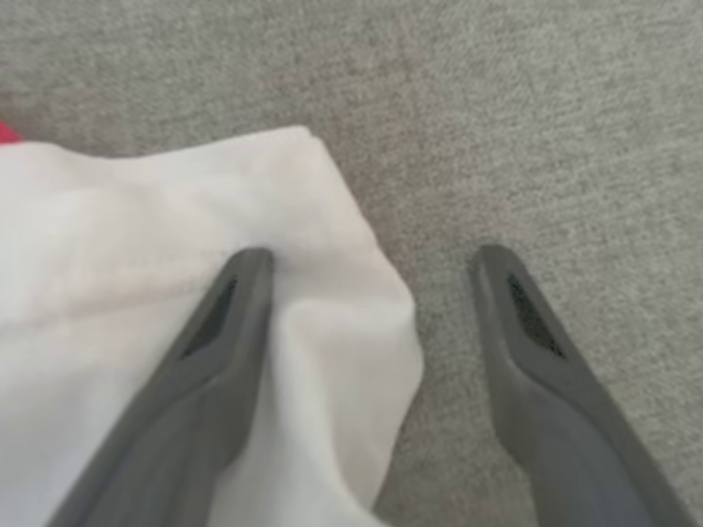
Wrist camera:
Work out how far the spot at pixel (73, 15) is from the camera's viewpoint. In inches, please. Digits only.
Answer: 3.9
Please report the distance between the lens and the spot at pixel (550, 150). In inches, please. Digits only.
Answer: 3.8
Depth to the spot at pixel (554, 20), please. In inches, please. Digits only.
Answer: 3.9
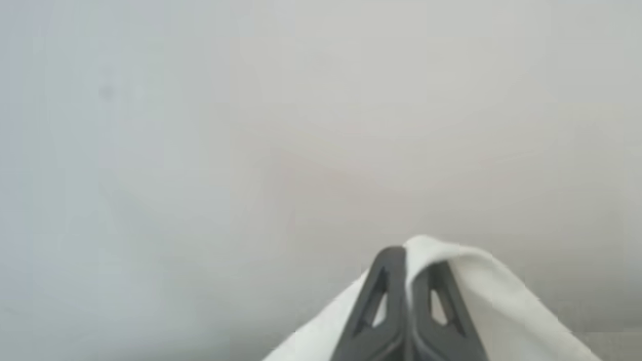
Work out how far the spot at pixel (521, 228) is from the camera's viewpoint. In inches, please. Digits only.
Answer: 16.2
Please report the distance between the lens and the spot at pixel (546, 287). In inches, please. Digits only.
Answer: 17.2
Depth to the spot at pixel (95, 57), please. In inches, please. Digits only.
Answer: 17.6
